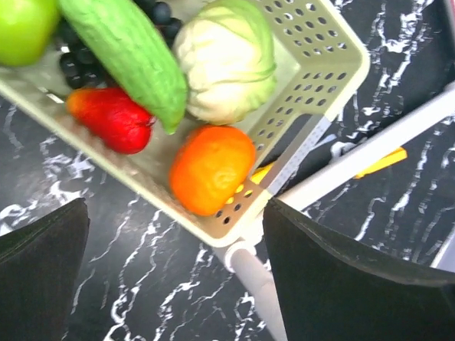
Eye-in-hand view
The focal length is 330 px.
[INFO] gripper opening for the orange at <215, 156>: 0.057 metres
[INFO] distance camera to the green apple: 0.206 metres
